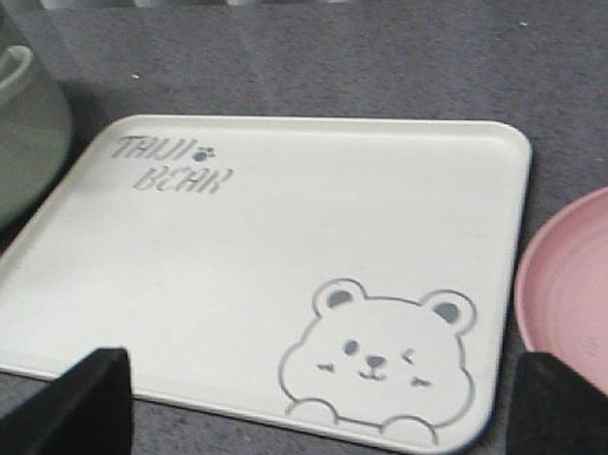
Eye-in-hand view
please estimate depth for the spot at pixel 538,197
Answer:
45.3 cm.
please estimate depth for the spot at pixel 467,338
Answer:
38.6 cm.
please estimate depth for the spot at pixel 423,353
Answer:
38.7 cm.
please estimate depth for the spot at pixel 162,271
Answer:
48.9 cm.
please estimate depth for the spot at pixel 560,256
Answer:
40.2 cm.
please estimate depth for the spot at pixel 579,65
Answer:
54.0 cm.
